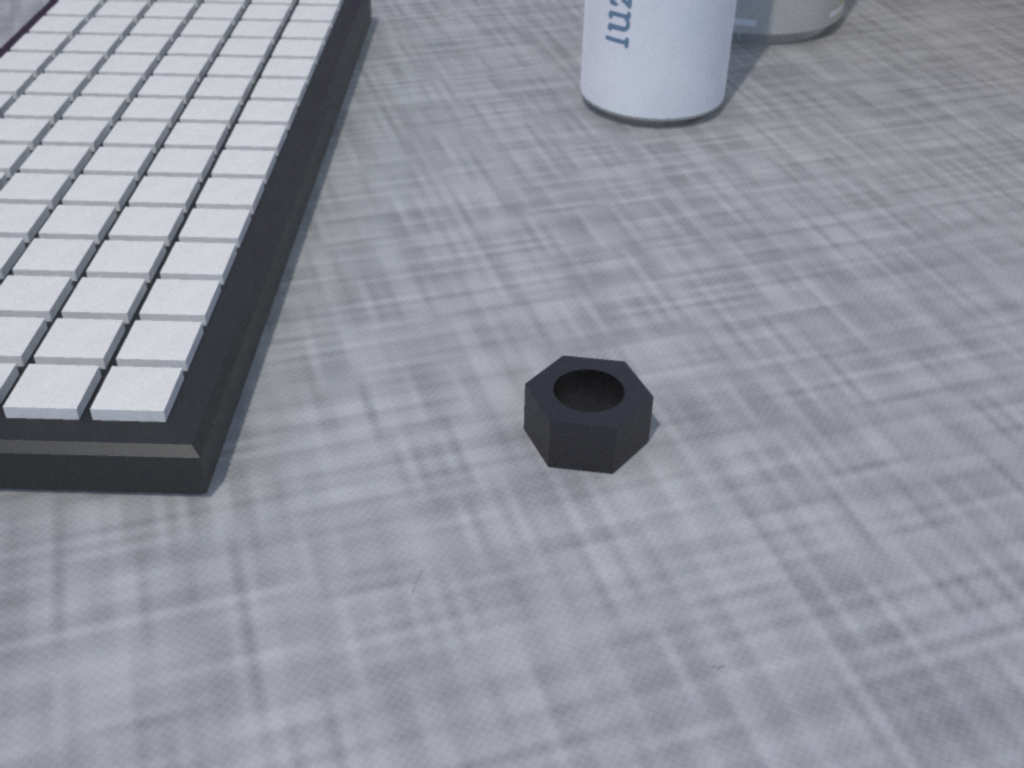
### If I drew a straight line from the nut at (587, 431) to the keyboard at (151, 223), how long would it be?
142 millimetres

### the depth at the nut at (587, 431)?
257 millimetres

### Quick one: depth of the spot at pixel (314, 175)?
371 millimetres

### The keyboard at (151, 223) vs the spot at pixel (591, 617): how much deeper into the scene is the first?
90 millimetres

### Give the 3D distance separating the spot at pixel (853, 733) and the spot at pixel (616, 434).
80 millimetres

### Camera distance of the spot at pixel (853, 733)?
208 millimetres

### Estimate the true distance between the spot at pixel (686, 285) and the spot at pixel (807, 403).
59 millimetres

